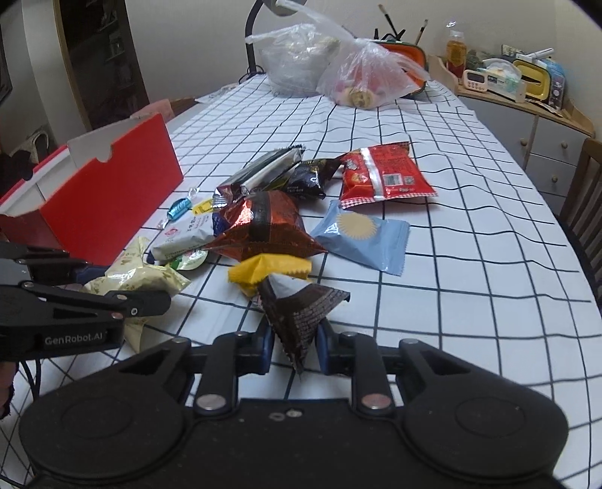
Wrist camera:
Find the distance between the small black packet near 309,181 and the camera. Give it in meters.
0.28 m.

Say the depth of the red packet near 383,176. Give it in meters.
0.27 m.

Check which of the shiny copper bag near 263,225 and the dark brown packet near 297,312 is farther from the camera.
The shiny copper bag.

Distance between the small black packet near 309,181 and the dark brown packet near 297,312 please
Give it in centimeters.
18 cm.

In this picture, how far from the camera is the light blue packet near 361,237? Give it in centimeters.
22 cm.

